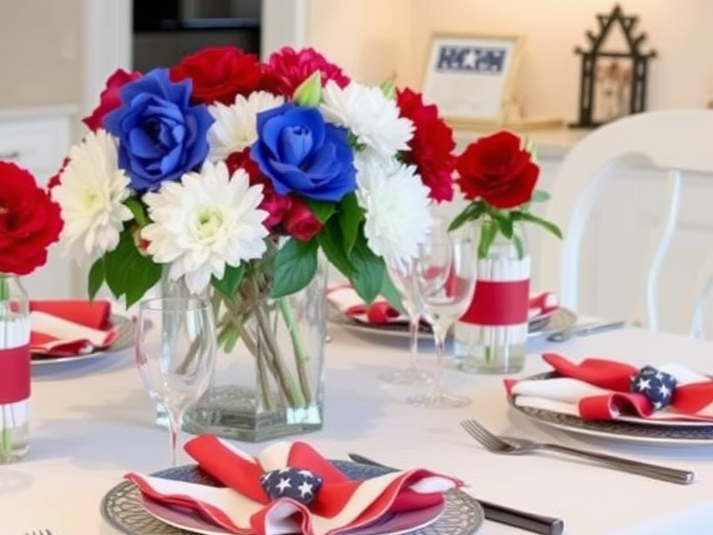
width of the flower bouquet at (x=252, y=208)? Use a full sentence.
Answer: The width of the flower bouquet at (x=252, y=208) is 0.33 m.
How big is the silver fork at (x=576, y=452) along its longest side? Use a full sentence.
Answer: From one end to the other, the silver fork at (x=576, y=452) is roughly 0.20 m.
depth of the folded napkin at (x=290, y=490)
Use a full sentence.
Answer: Relative to the camera, the folded napkin at (x=290, y=490) sits at a depth of 2.05 m.
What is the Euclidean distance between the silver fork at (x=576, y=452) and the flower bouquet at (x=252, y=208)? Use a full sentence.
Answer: The direct distance between the silver fork at (x=576, y=452) and the flower bouquet at (x=252, y=208) works out to 0.36 m.
